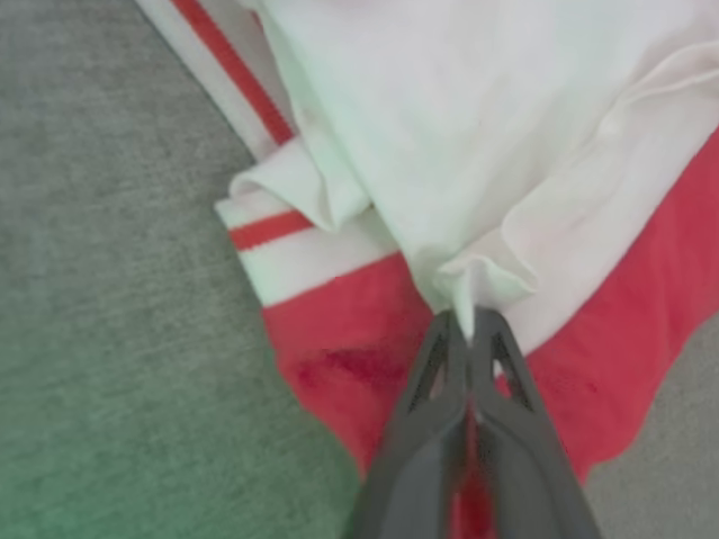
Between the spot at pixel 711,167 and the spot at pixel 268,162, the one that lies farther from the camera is the spot at pixel 711,167.
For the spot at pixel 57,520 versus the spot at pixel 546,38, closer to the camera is the spot at pixel 57,520.
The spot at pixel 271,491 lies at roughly 11.5 centimetres from the camera.
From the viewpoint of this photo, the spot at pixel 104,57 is 11.0 centimetres away.
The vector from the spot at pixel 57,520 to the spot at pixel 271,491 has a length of 3.4 centimetres.
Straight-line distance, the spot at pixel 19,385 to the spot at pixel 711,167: 19.5 centimetres.
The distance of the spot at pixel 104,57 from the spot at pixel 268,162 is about 3.4 centimetres.
